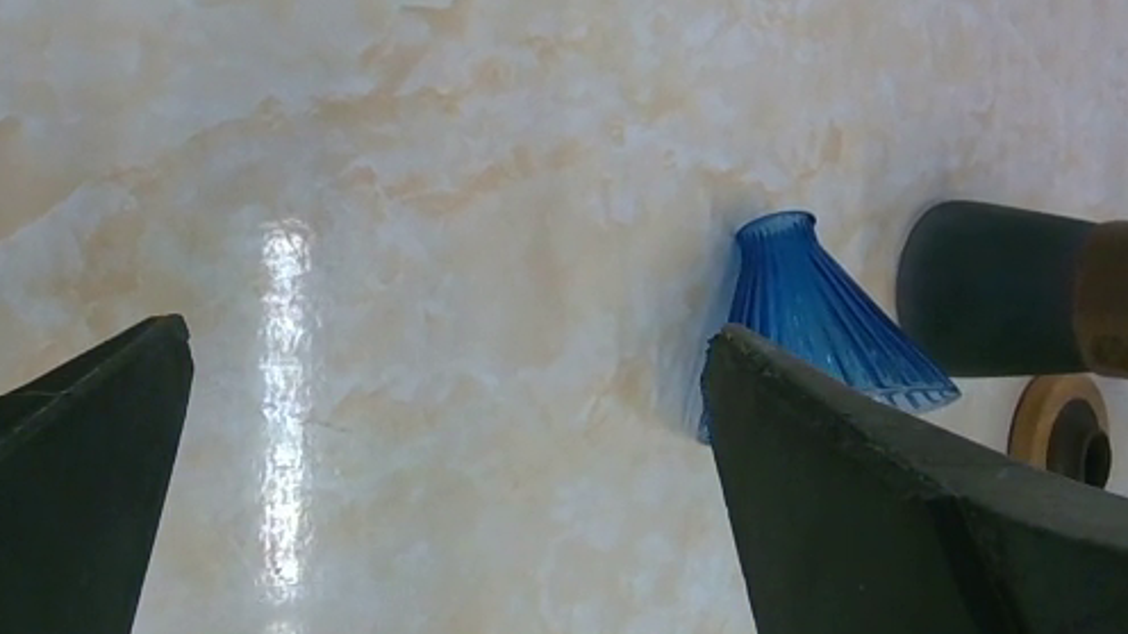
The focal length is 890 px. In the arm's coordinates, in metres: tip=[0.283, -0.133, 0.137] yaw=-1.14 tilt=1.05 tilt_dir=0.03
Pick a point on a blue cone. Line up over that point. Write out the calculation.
Blue cone: at (799, 298)
Spot straight below the gripper: (206, 320)
Offset right in the image ~ 0.221 m
Offset up in the image ~ 0.003 m
Image right, in the arm's axes = (cos(yaw), sin(yaw)) = (cos(-1.14), sin(-1.14)) = (0.418, -0.909)
Image up, in the arm's axes = (-sin(yaw), cos(yaw)) = (0.909, 0.418)
Move = offset right * image right + offset up * image up = 0.221 * (0.418, -0.909) + 0.003 * (0.909, 0.418) = (0.095, -0.200) m
Goal = tip + move = (0.283, -0.133) + (0.095, -0.200) = (0.378, -0.333) m
Distance to move = sqrt(0.095**2 + (-0.200)**2) = 0.221 m
Lined up to begin with (within 0.02 m)? 0.221 >= 0.02, so no
